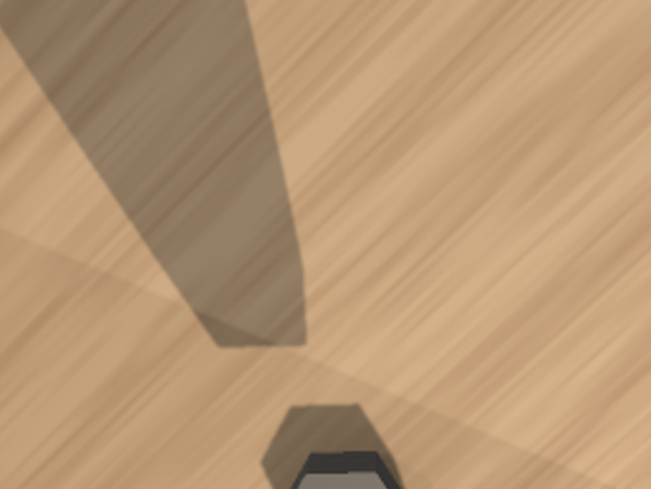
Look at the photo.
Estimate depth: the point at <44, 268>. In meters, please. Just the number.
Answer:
0.153
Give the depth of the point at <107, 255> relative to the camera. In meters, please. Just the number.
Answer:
0.152
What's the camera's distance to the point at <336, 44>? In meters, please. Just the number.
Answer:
0.146
